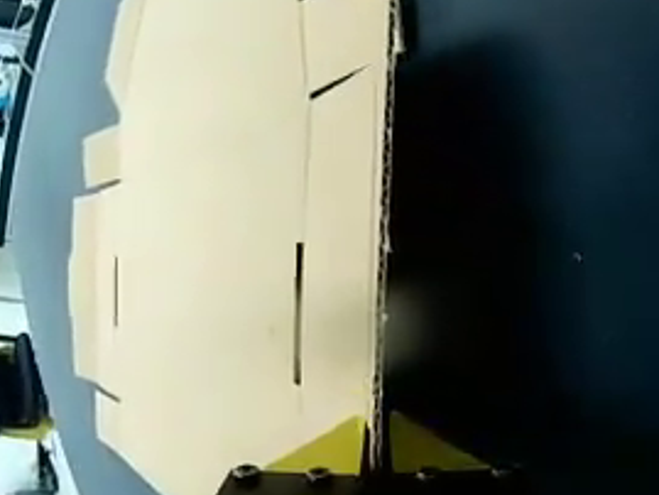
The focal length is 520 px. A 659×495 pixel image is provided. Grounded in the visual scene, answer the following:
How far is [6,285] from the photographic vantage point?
3.299 metres

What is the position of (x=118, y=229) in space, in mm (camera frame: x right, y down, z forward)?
(-131, -11, 302)

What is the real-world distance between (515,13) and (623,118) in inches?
1.60

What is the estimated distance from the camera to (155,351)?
25.0cm

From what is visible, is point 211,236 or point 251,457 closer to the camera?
point 251,457

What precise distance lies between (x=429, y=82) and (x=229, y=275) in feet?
0.341

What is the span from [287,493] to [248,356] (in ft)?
0.349

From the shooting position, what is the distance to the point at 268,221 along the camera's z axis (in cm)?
17.4

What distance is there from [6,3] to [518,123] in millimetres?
1590

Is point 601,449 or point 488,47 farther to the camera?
point 488,47

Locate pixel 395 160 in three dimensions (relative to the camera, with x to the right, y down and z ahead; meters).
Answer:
(0.018, -0.024, 0.140)

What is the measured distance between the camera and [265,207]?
0.176 meters

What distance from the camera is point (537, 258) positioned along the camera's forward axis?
0.354ft

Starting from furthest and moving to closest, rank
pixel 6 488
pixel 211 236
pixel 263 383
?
pixel 6 488 → pixel 211 236 → pixel 263 383

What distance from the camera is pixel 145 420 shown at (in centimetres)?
26.1

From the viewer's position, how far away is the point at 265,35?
18.4cm

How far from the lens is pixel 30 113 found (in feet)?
2.369

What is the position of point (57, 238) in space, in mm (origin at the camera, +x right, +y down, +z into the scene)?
(-267, -7, 457)

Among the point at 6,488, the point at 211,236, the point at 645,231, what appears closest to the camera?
the point at 645,231

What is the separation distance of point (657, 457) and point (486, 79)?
9.7cm

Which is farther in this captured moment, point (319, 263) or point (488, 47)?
point (319, 263)

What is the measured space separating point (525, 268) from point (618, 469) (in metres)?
0.050

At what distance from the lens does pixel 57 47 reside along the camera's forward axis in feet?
1.988
